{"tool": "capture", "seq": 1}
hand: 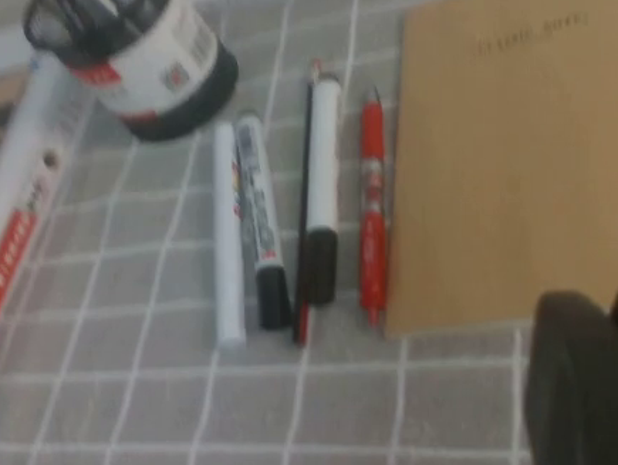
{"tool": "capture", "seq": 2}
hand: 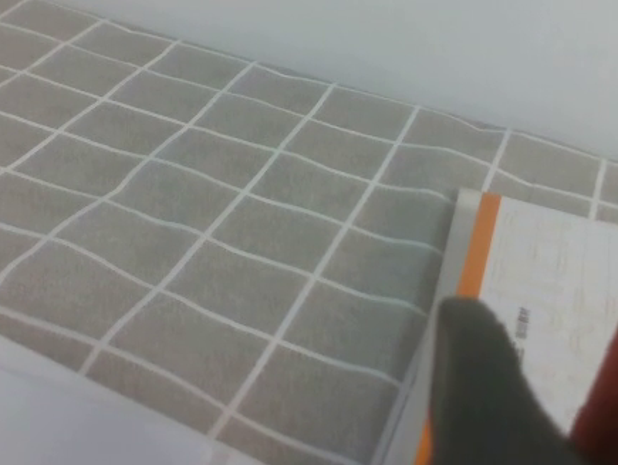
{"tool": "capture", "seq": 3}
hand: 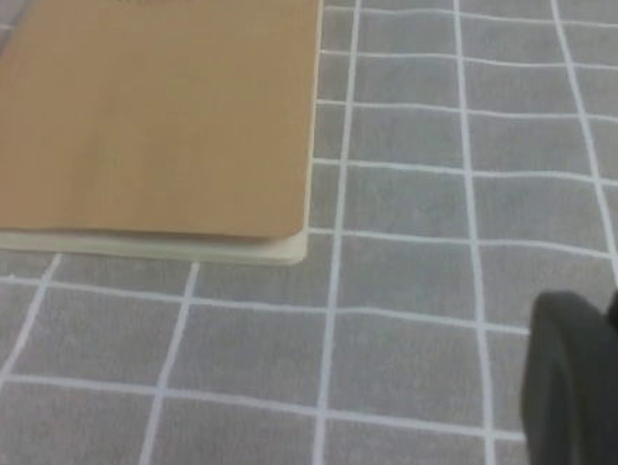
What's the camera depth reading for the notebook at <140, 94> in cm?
34.5 cm
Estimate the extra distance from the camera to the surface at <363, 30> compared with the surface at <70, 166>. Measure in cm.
8.8 cm
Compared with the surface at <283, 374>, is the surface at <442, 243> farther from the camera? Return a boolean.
True
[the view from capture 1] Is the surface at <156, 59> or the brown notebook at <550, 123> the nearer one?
The brown notebook at <550, 123>
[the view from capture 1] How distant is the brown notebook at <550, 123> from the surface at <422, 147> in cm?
6.2 cm
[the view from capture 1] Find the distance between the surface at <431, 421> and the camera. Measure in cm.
35.4 cm
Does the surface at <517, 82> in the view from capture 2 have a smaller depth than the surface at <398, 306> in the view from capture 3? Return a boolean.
False
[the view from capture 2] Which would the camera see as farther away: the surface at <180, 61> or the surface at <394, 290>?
The surface at <180, 61>
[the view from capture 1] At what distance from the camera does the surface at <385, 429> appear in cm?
36.1 cm
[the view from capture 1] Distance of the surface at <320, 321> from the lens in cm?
40.3 cm
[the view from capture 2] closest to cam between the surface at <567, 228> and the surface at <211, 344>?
The surface at <211, 344>
